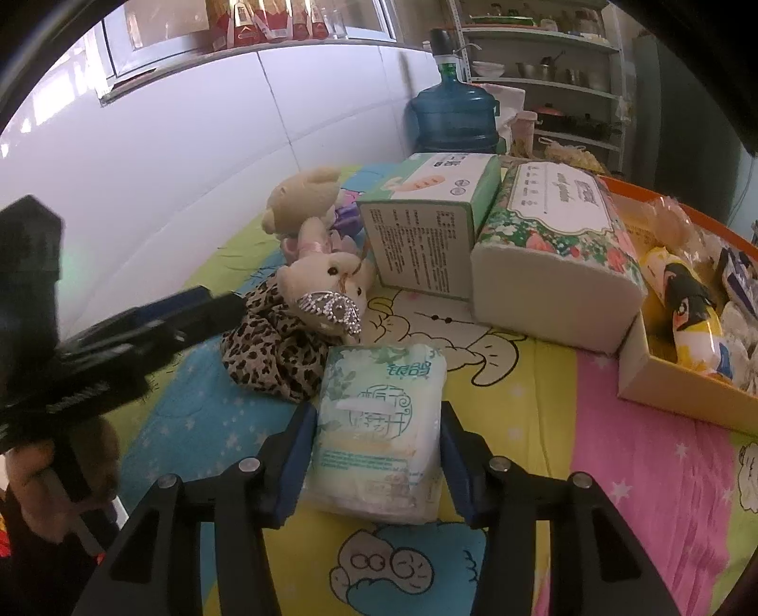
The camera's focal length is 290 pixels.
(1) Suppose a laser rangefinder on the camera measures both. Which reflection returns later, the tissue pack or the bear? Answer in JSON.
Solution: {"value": "the bear"}
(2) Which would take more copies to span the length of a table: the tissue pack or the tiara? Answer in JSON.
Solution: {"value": "the tiara"}
